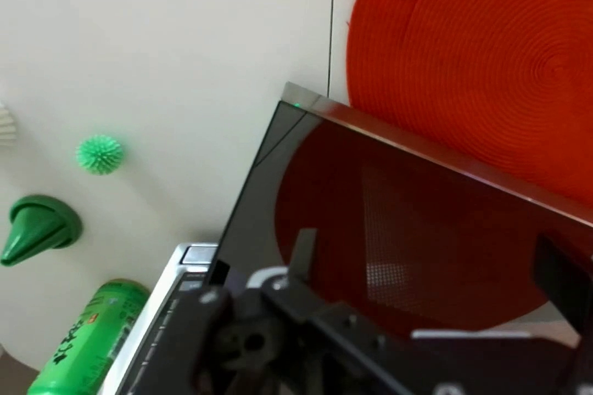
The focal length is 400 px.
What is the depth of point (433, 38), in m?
0.340
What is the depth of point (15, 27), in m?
0.342
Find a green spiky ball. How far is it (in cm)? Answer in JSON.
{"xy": [100, 155], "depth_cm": 37.8}
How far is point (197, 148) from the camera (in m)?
0.404
